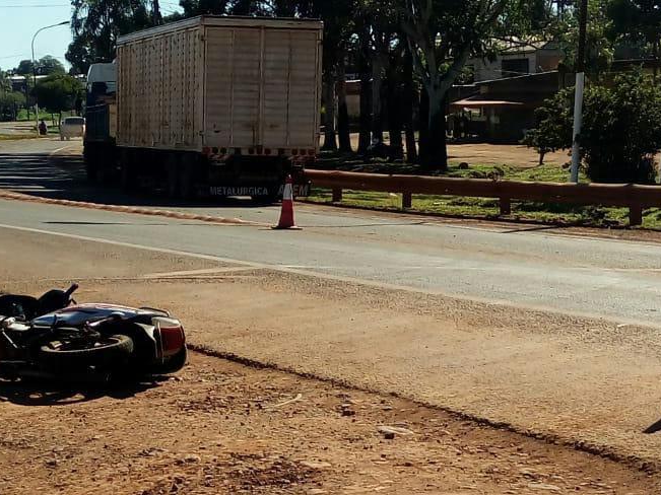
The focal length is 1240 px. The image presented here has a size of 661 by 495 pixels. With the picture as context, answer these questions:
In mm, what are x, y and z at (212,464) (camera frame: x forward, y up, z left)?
(5635, -991, 538)

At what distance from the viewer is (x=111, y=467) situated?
5634 mm

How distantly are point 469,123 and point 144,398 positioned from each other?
236ft

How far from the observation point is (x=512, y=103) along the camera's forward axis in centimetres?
7178

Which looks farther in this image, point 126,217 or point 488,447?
point 126,217

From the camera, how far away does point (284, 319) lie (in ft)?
31.0

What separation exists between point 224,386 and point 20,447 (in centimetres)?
157

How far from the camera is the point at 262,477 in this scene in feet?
17.7

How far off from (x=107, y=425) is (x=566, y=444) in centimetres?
233

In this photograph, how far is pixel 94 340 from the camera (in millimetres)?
7230

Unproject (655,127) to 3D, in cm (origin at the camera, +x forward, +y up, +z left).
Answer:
(2738, 260, -699)

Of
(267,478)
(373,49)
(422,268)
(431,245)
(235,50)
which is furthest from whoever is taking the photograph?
(373,49)

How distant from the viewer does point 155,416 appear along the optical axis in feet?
21.7

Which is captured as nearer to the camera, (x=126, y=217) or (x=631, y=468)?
(x=631, y=468)

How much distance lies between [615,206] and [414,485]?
1699 cm

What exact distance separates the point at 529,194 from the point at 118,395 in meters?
16.0

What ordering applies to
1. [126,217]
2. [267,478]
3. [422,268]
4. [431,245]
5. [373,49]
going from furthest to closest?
[373,49]
[126,217]
[431,245]
[422,268]
[267,478]

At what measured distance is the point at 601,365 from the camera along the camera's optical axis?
24.7 feet

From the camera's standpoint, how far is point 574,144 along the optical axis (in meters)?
27.7

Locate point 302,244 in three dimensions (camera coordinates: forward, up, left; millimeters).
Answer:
(15183, 31, 350)

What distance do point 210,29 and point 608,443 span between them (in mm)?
20842

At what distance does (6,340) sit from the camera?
290 inches

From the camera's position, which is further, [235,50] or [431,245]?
[235,50]
